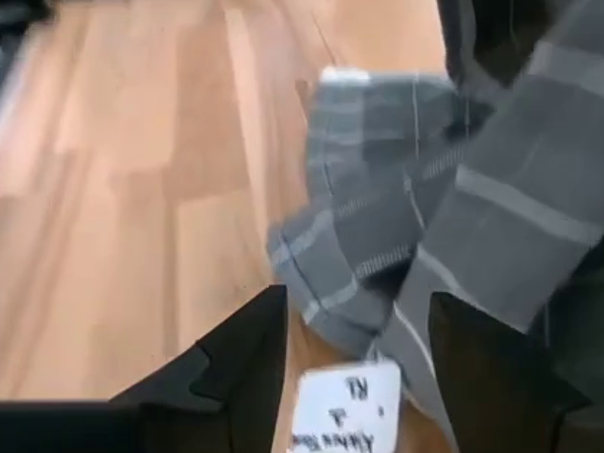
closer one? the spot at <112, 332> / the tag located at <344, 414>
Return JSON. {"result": "tag located at <344, 414>"}
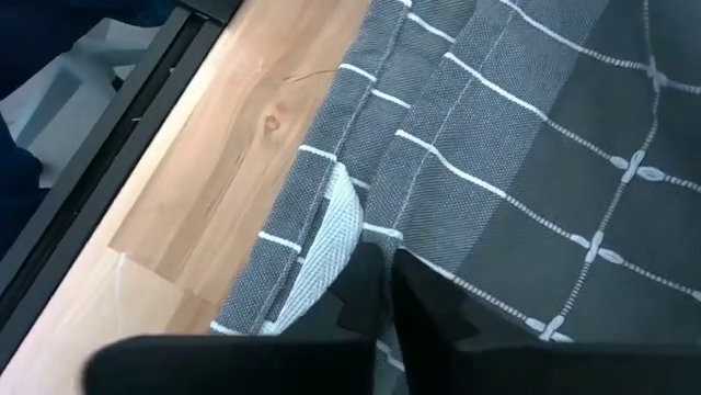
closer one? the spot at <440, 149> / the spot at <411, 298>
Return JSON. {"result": "spot at <411, 298>"}
